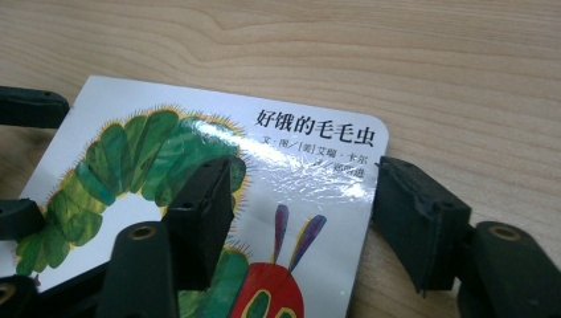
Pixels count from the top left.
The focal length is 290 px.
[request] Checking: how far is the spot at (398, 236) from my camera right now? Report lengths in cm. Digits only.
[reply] 7.9
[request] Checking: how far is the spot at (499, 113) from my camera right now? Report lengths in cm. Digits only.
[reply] 11.1
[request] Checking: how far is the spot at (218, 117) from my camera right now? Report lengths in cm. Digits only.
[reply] 12.7
